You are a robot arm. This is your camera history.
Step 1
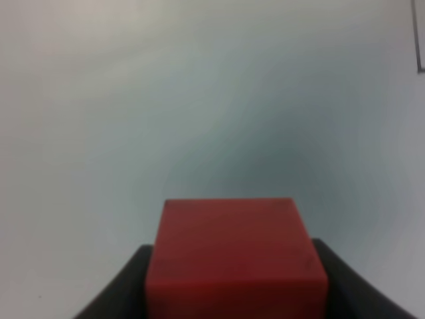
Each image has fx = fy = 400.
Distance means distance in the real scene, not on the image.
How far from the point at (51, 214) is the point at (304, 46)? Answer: Best guess: 0.210 meters.
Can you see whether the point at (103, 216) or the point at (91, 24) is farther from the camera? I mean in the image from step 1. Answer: I'd go with the point at (103, 216).
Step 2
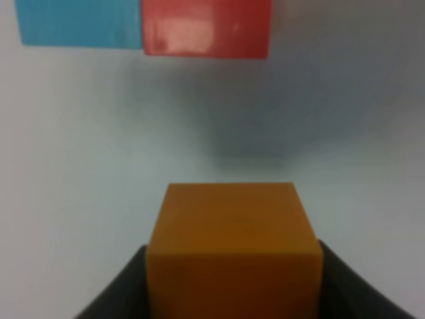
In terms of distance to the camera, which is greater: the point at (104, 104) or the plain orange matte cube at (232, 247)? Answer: The point at (104, 104) sits farther back.
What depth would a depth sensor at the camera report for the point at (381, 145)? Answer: Estimated at 0.187 meters.
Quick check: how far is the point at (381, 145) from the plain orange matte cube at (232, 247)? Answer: Around 0.110 meters.
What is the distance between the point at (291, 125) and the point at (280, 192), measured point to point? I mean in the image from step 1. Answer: They're about 0.051 meters apart.
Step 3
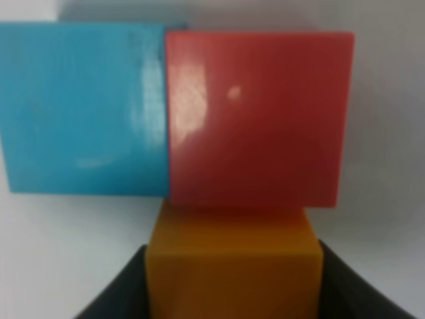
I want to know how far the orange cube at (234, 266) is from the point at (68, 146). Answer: approx 0.056 meters
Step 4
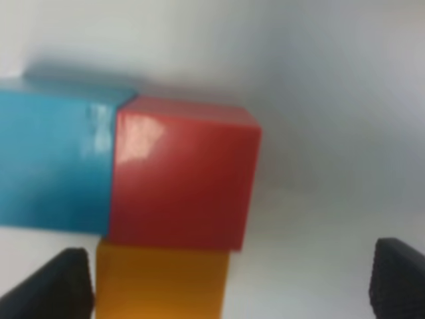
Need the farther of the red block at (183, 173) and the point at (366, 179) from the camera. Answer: The point at (366, 179), by depth.
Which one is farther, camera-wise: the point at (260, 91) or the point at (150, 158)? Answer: The more distant is the point at (260, 91).
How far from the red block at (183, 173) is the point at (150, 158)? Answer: My estimate is 0.010 meters.
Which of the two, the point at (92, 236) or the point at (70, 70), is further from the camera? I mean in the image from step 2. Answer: The point at (92, 236) is the farther one.
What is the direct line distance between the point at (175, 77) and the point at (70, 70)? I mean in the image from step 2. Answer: I get 0.048 meters.
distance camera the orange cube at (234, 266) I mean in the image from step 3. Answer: 0.110 meters.
